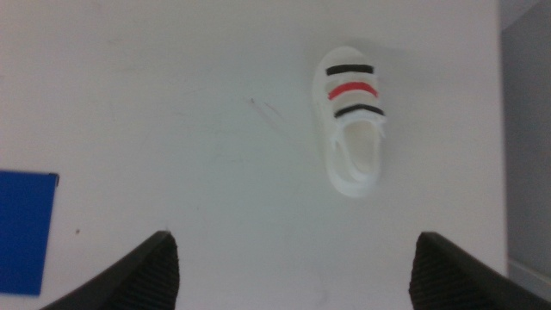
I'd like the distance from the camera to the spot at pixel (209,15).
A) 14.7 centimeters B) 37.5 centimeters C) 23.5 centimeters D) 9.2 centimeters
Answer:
B)
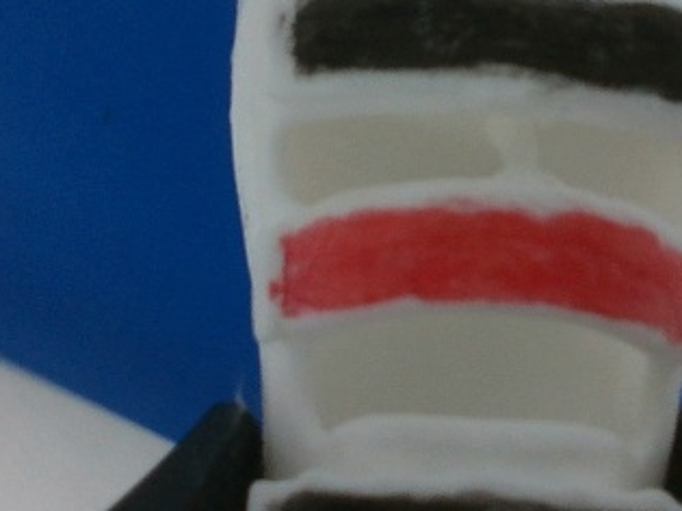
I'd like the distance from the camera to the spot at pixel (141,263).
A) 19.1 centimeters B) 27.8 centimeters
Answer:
A)
